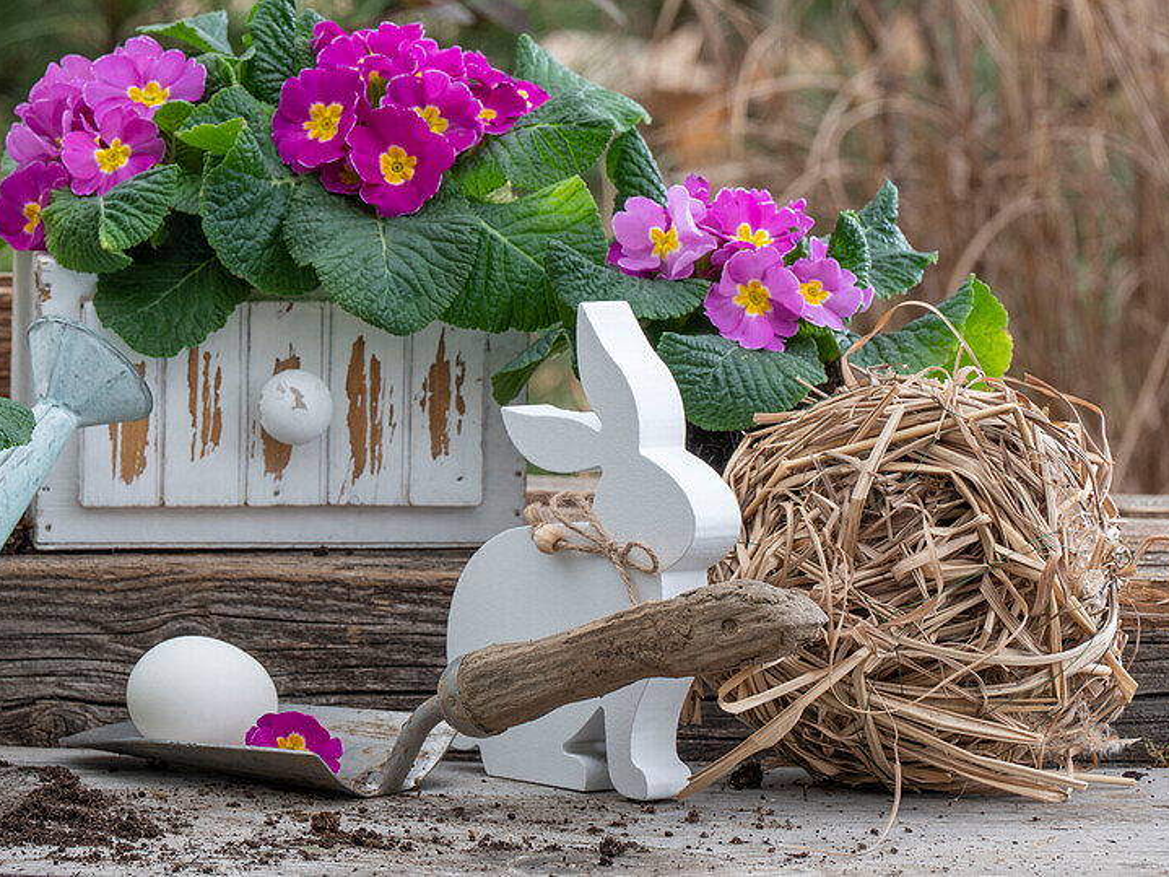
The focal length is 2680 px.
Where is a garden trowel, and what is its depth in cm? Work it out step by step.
Location: (509, 687)
Edges: (69, 747), (815, 607)
Size in pixels = sqrt((815 - 69)^2 + (747 - 607)^2) = 759 px
Actual size: about 28.2 cm
Depth = focal length * actual size / size in pixels = 2680 * 28.2 / 759 = 99.6 cm
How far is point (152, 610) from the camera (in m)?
1.184
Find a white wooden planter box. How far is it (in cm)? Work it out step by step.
Location: (264, 484)
Edges: (17, 394), (511, 445)
Size in pixels = sqrt((511 - 17)^2 + (445 - 394)^2) = 497 px
Actual size: about 22.5 cm
Depth = focal length * actual size / size in pixels = 2680 * 22.5 / 497 = 121.3 cm
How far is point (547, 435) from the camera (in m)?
1.080
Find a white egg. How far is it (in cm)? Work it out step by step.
Location: (199, 692)
Edges: (129, 692), (275, 693)
Size in pixels = sqrt((275 - 129)^2 + (693 - 692)^2) = 146 px
Actual size: about 6.0 cm
Depth = focal length * actual size / size in pixels = 2680 * 6.0 / 146 = 110.1 cm
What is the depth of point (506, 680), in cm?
100.3
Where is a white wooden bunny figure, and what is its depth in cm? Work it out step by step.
Location: (587, 581)
Edges: (574, 786), (628, 306)
Size in pixels = sqrt((628 - 574)^2 + (786 - 306)^2) = 483 px
Actual size: about 19.2 cm
Depth = focal length * actual size / size in pixels = 2680 * 19.2 / 483 = 106.5 cm
